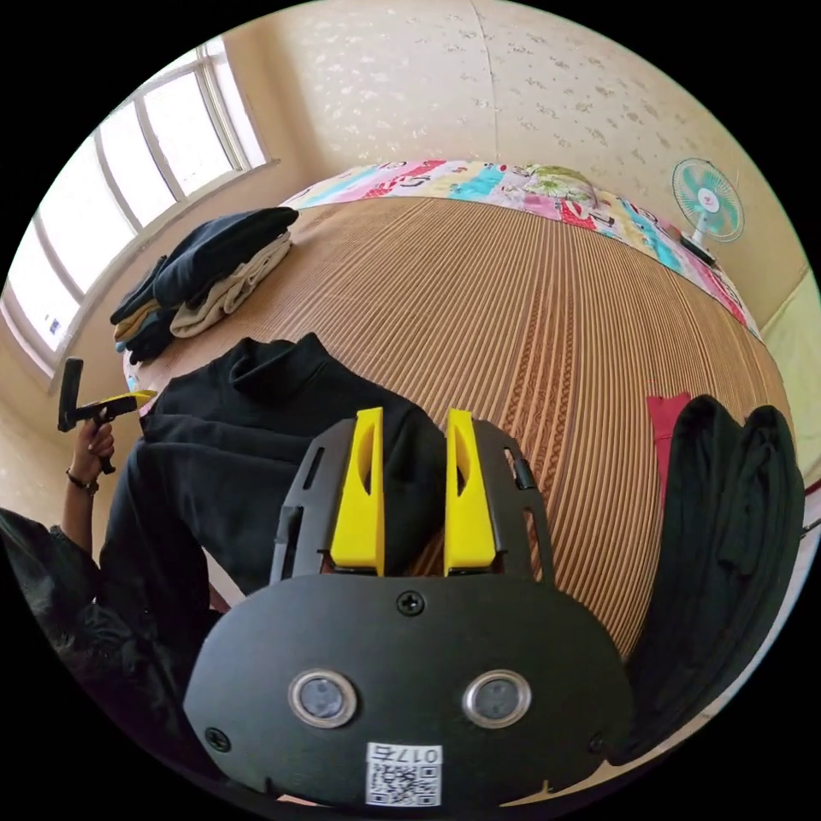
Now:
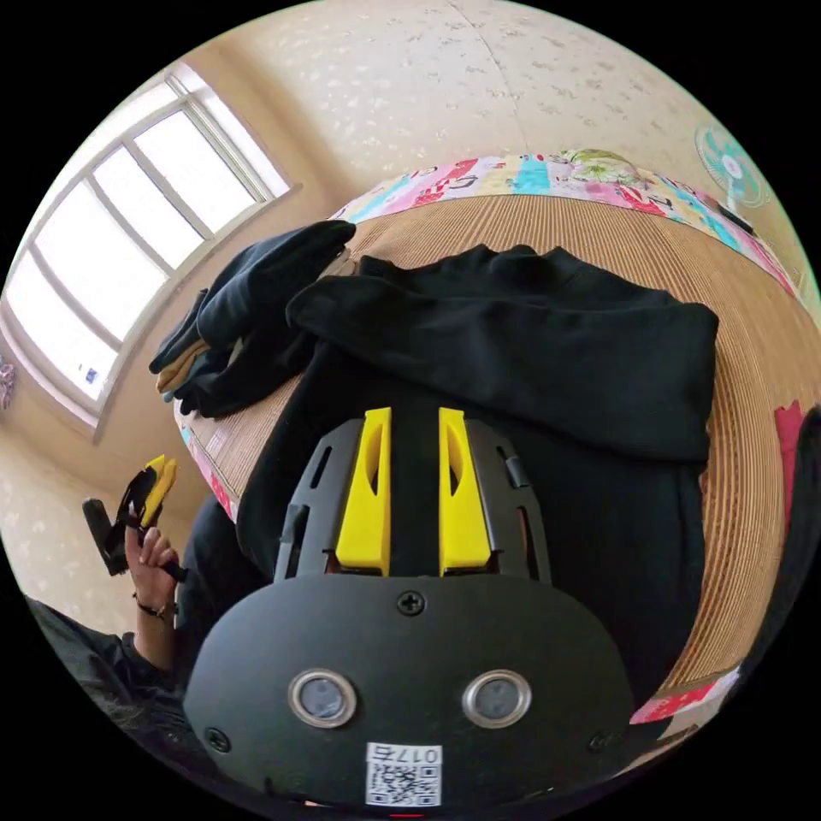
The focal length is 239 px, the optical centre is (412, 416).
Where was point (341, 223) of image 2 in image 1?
[285, 210]
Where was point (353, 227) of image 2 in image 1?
[296, 214]
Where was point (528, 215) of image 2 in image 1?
[446, 217]
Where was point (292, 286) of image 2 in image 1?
[229, 262]
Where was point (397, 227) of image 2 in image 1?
[338, 216]
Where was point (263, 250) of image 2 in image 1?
[216, 228]
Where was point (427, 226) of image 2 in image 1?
[359, 219]
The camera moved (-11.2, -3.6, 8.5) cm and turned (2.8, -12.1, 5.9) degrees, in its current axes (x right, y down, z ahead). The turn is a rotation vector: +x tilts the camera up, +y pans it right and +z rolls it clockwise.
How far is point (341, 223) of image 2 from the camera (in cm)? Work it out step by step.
Same point in image 1: (285, 210)
Lens distortion: too large to triangulate
Depth ≈ 40.0 cm
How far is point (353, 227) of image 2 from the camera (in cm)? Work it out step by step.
Same point in image 1: (296, 214)
Lens distortion: too large to triangulate
Depth ≈ 42.5 cm
